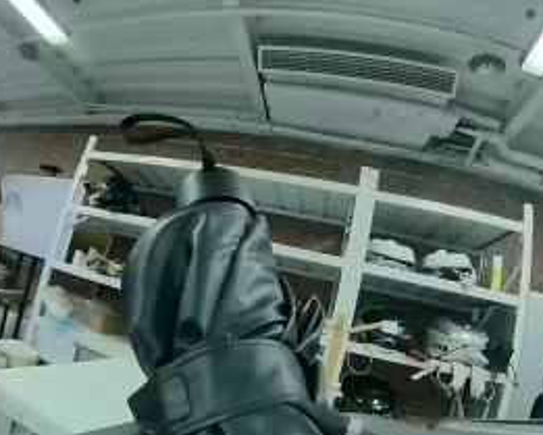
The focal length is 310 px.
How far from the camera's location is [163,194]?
259.9cm

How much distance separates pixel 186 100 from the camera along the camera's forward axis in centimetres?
301.3

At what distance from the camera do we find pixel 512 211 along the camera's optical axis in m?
2.23

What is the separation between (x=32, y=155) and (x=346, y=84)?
336.8 cm

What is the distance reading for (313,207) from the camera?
7.201ft

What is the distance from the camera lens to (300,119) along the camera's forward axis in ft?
7.94

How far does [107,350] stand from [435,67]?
2.61m

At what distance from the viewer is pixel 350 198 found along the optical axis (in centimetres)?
190.1

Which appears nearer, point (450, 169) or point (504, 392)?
point (504, 392)

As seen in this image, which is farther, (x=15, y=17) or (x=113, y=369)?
(x=15, y=17)

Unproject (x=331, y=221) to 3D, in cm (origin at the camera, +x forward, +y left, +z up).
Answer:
(231.2, -44.4, -2.6)

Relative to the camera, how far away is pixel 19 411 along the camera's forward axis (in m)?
0.45

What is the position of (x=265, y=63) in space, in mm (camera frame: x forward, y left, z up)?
(2001, 30, 1013)

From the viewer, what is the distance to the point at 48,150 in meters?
3.02

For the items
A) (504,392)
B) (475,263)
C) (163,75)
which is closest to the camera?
(504,392)

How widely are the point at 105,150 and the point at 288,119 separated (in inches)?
71.34

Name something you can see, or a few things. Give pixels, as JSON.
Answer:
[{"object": "umbrella", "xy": [227, 356]}]

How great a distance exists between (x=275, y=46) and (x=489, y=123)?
1.56 meters
